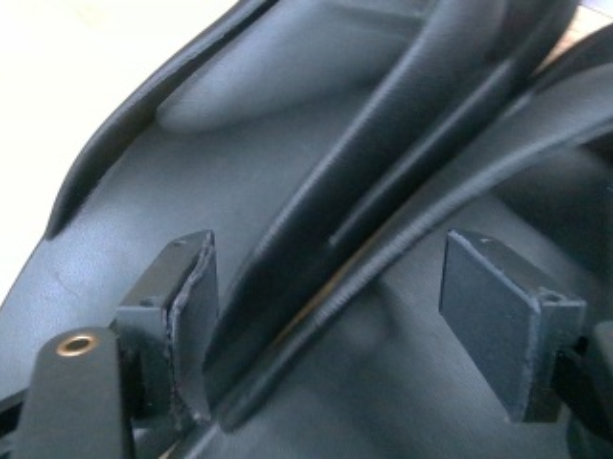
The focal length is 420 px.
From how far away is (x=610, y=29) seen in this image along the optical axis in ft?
0.546

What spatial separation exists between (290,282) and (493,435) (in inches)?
3.02

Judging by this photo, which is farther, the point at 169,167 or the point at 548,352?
the point at 169,167

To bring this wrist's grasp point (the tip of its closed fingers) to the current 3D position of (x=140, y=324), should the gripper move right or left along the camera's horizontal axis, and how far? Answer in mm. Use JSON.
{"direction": "left", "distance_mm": 33}

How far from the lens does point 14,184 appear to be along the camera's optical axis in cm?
19.5

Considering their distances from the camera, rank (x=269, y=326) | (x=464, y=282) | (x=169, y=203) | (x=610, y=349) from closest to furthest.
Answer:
(x=610, y=349), (x=464, y=282), (x=269, y=326), (x=169, y=203)

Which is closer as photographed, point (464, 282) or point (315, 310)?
point (464, 282)

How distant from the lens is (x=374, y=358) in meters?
0.145

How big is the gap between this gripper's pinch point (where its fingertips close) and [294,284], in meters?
0.027

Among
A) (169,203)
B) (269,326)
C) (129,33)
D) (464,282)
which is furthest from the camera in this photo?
(129,33)

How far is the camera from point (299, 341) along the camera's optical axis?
13.8 cm

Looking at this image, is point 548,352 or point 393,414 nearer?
point 548,352

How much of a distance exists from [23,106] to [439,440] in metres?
0.244

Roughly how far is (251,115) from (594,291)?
0.136 metres

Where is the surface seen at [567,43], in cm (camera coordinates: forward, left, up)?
(17.4, -10.9, 7.8)

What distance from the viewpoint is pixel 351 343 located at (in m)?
0.147

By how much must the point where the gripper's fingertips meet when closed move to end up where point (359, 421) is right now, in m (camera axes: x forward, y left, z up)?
(0.027, -0.012, -0.058)

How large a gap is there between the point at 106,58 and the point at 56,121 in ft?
0.138

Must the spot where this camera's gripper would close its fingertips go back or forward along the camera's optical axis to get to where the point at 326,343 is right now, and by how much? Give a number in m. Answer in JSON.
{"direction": "forward", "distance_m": 0.036}

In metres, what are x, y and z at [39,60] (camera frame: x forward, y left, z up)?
(0.220, 0.145, 0.092)

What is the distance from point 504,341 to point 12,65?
26.9 cm

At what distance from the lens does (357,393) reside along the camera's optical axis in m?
0.142

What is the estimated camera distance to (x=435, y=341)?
0.462 feet

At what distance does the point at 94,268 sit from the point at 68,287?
1.2 cm

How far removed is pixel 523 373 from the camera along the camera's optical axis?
0.237ft

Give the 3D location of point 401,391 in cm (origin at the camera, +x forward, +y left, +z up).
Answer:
(14.1, -3.2, -5.5)

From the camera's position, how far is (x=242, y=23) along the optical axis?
0.163m
